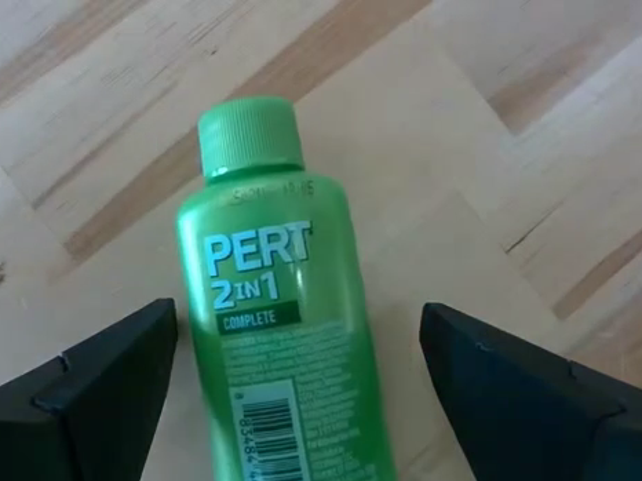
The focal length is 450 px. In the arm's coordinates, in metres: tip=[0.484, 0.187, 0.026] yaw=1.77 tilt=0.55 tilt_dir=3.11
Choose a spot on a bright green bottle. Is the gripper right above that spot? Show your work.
Bright green bottle: at (269, 317)
Going straight down, the gripper lands at: (298, 330)
Error right in the picture: about -0.012 m
Error up in the picture: about 0.002 m
Picture right, in the arm's axes = (cos(yaw), sin(yaw)) = (cos(1.77), sin(1.77)) = (-0.198, 0.980)
Picture up, in the arm's axes = (-sin(yaw), cos(yaw)) = (-0.980, -0.198)
Move = error right * picture right + error up * picture up = -0.012 * (-0.198, 0.980) + 0.002 * (-0.980, -0.198) = (0.000, -0.012) m
New position = tip + move = (0.484, 0.187) + (0.000, -0.012) = (0.484, 0.175) m
Distance to move = sqrt(0.000^2 + (-0.012)^2) = 0.012 m
Lined up (within 0.02 m)? 0.012 < 0.02, so yes
